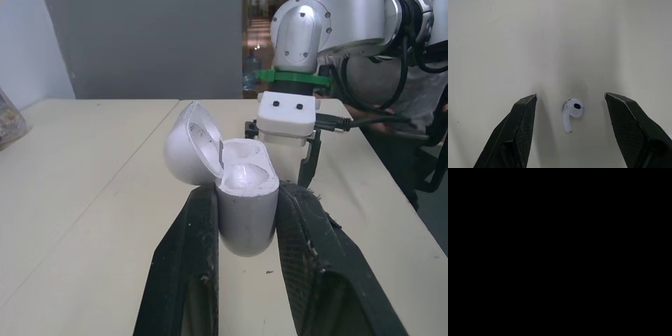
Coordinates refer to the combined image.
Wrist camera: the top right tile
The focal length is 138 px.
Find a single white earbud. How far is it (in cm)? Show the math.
Position in the image: (571, 109)
Edges: (563, 123), (579, 99)
Size in the image = √((579 − 563)² + (123 − 99)²) = 29 px
Physical size ≈ 2.2 cm
Depth = focal length × physical size / size in the image = 138 × 2.2 / 29 = 10.5 cm
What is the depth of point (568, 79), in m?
0.106
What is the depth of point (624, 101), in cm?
7.6
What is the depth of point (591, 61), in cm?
10.6
